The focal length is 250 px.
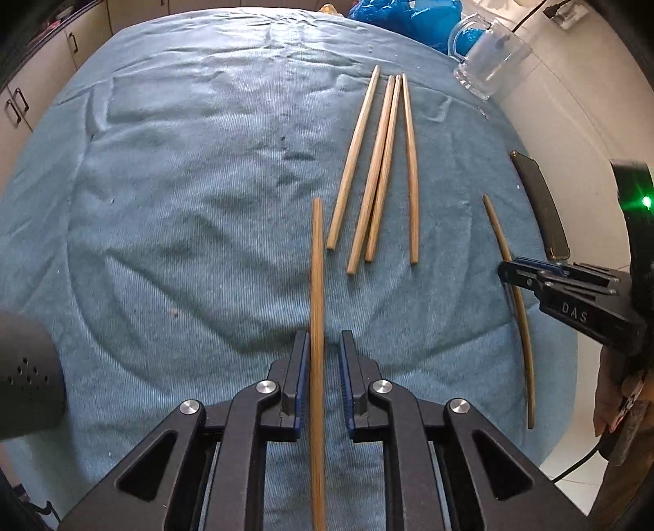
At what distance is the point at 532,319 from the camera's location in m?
0.186

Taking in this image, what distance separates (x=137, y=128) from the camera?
12.8cm

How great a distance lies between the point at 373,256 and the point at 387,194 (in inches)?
1.99

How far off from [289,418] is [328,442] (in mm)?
69

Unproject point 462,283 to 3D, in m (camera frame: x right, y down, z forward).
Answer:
(0.103, 0.007, 0.168)

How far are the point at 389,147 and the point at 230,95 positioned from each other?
13.7 cm

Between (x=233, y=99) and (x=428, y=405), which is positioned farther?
(x=233, y=99)

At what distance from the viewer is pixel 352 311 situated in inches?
5.50

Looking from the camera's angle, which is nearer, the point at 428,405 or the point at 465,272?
the point at 428,405

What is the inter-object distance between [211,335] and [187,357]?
0.019 m

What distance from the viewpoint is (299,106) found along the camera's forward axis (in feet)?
0.555

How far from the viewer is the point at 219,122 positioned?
14.7cm

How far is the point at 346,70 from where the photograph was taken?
201 millimetres

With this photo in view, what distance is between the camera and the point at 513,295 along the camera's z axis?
0.604 feet

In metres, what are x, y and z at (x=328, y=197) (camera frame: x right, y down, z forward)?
(0.002, -0.048, 0.154)

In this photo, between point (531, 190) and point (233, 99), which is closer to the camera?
point (233, 99)

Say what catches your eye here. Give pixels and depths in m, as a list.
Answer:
- table (163, 204): 0.124 m

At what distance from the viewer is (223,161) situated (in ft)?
0.462
